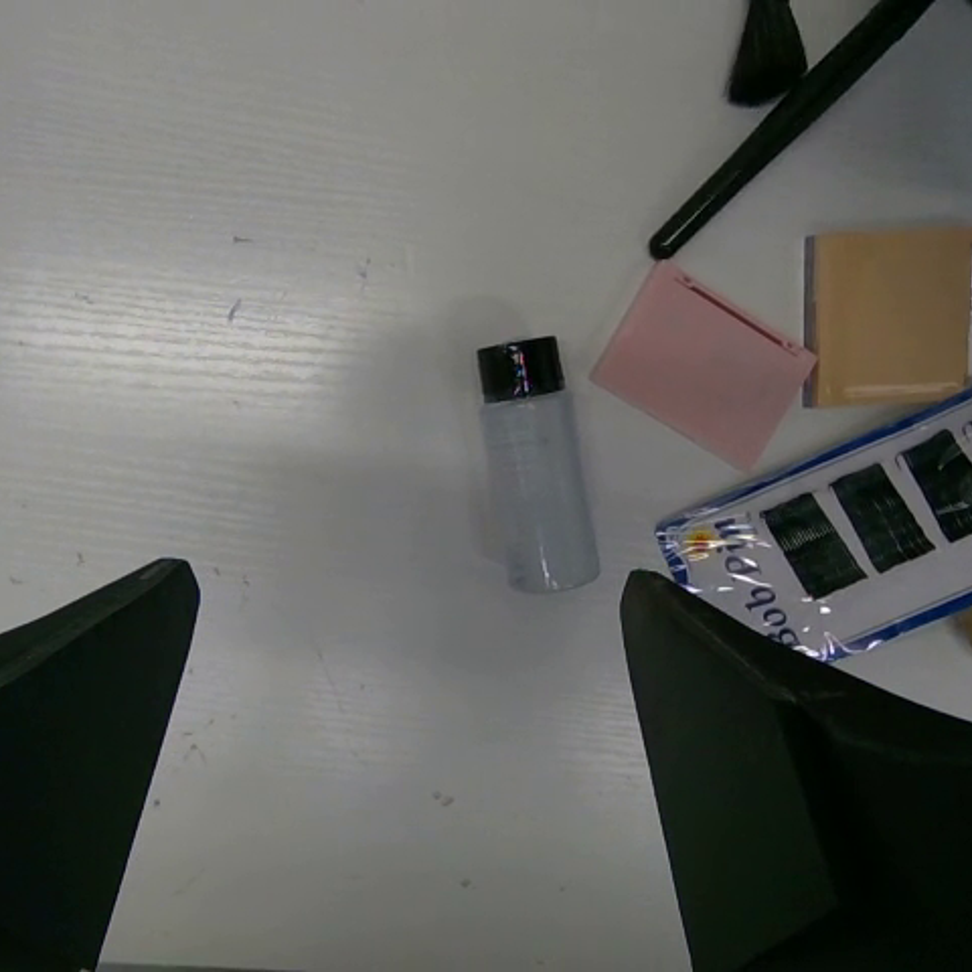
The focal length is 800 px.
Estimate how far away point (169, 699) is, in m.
0.14
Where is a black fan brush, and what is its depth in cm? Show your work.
Position in the image: (770, 65)
Edges: (740, 47), (807, 64)
Apparent size = √((807 − 740)² + (64 − 47)²) = 69 px
Real size ≈ 2.6 cm
Depth = focal length × real size ÷ apparent size = 800 × 2.6 ÷ 69 = 30.1 cm
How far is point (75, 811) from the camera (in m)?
0.10
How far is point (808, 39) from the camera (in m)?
0.30
